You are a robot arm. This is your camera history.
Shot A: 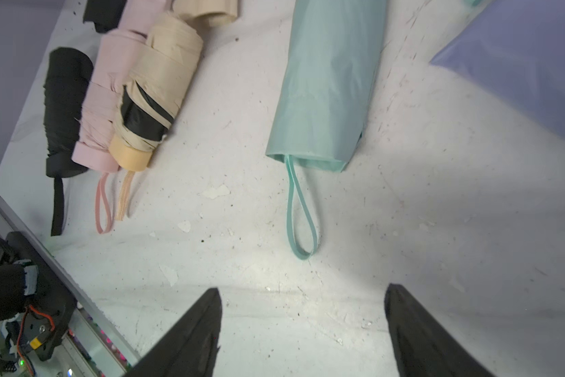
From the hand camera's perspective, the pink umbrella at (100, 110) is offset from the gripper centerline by 3 centimeters up.
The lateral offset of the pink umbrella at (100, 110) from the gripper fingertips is 23 centimeters left.
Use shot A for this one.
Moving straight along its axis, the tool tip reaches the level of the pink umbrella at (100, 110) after 20 centimeters.
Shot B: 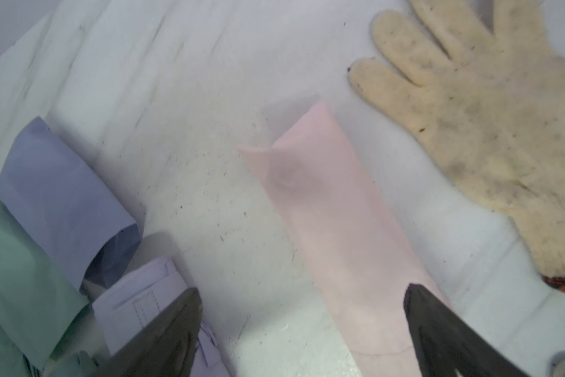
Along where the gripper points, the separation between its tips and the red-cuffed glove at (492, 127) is 8 centimeters.
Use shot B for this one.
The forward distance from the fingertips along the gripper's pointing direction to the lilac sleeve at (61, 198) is 11 centimeters.
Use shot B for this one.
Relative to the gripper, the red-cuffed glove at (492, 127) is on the right.
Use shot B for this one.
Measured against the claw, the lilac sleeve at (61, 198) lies left.
